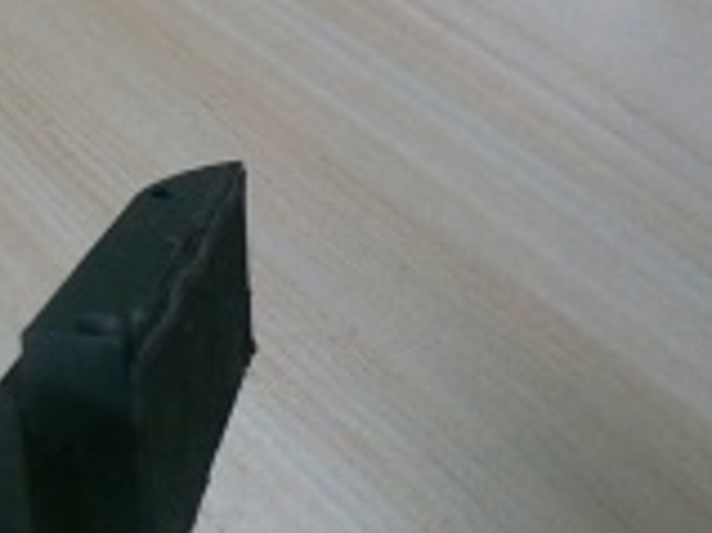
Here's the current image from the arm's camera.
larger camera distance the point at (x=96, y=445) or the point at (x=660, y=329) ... The point at (x=660, y=329)
